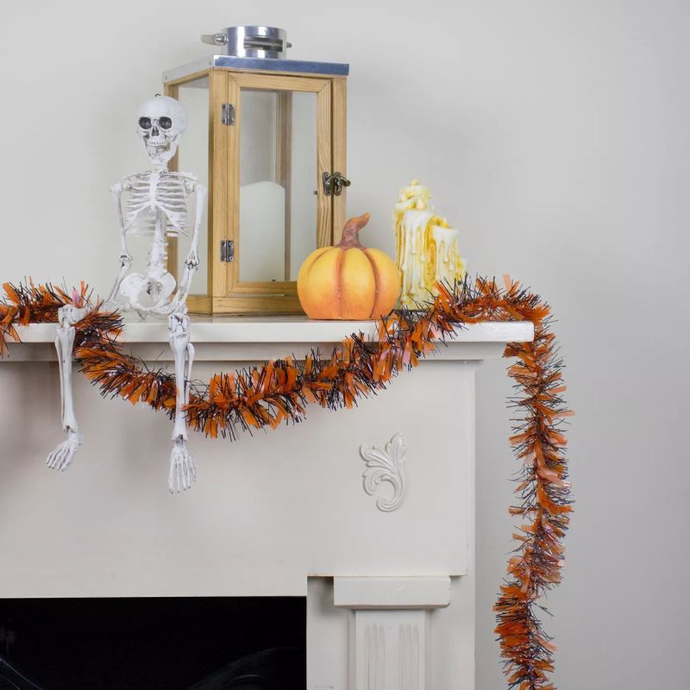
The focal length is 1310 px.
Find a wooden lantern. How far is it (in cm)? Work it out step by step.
Position in the image: (261, 174)
Edges: (251, 311), (269, 60)
Size in the image = √((269 - 251)² + (311 - 60)²) = 252 px
Actual size ≈ 32.2 cm
Distance = focal length × actual size / size in the image = 1310 × 32.2 / 252 = 167.4 cm
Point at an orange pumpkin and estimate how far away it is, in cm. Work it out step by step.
Position in the image: (348, 279)
Edges: (297, 291), (397, 266)
Size in the image = √((397 - 297)² + (291 - 266)²) = 103 px
Actual size ≈ 12.0 cm
Distance = focal length × actual size / size in the image = 1310 × 12.0 / 103 = 152.6 cm
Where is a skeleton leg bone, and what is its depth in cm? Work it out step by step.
Position in the image: (182, 399)
Edges: (180, 311), (180, 489)
Size in the image = 489 - 311 = 178 px
Actual size ≈ 19.3 cm
Distance = focal length × actual size / size in the image = 1310 × 19.3 / 178 = 142.0 cm
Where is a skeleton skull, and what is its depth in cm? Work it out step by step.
Position in the image: (161, 128)
Edges: (159, 166), (163, 96)
Size in the image = √((163 - 159)² + (166 - 96)²) = 70 px
Actual size ≈ 8.5 cm
Distance = focal length × actual size / size in the image = 1310 × 8.5 / 70 = 159.1 cm
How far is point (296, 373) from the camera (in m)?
1.44
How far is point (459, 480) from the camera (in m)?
1.52
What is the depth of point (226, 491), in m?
1.51
